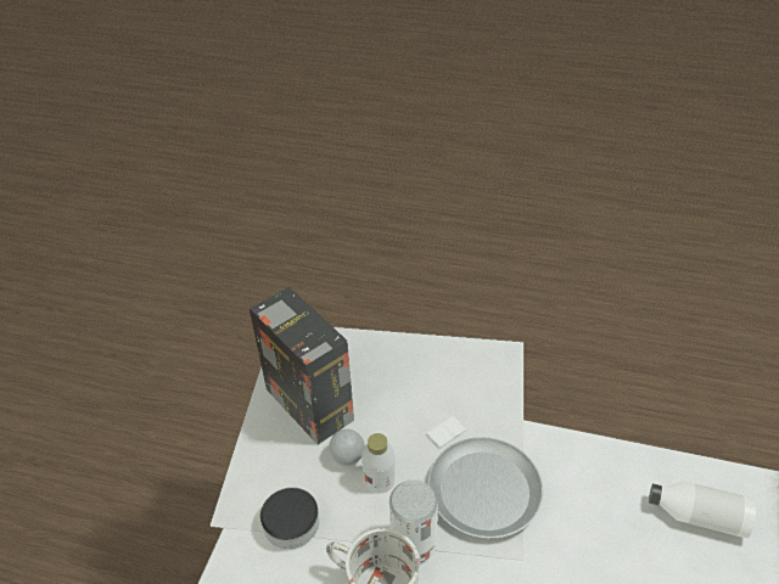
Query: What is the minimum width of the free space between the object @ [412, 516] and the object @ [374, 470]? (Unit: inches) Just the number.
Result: 2.4
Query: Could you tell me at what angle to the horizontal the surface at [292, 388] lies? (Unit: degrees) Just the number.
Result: 90
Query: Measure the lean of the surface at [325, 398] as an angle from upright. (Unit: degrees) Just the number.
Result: 0
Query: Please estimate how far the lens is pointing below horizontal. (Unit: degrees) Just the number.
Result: 44
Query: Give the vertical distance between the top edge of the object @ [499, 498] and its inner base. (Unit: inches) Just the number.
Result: 0.5
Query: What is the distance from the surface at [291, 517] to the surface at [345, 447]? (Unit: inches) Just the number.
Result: 5.2
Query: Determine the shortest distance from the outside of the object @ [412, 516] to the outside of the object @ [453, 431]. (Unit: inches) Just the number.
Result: 5.3
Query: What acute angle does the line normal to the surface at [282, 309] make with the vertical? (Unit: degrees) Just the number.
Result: 0
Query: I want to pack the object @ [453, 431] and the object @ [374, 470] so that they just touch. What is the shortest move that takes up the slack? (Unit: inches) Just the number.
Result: 3.4
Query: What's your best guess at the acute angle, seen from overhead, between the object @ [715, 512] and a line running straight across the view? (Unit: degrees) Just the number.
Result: 18
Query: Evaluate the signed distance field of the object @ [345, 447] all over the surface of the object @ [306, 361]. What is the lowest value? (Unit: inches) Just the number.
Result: 0.8
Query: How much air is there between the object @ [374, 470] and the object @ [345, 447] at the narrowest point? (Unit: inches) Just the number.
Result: 0.5
